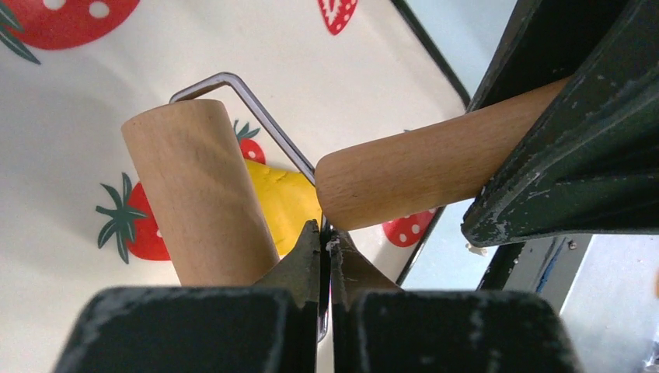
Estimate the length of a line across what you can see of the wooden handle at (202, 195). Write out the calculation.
Real size ≈ 3.5 cm
Endpoints: (154, 213), (250, 179)
Apparent size = sqrt((250 - 154)^2 + (213 - 179)^2) = 102 px
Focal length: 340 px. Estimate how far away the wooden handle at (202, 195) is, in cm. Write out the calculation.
Distance from the camera = focal length * real size / apparent size = 340 * 3.5 / 102 = 11.7 cm
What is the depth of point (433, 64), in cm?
24.8
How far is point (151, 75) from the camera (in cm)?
16.4
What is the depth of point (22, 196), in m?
0.14
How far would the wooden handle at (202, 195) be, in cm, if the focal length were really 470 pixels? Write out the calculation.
Distance from the camera = focal length * real size / apparent size = 470 * 3.5 / 102 = 16.1 cm
